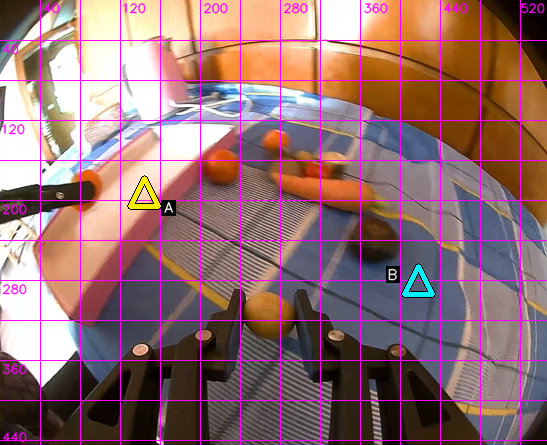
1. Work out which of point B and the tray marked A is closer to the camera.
Point B.
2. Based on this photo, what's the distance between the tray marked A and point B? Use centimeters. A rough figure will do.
31 cm.
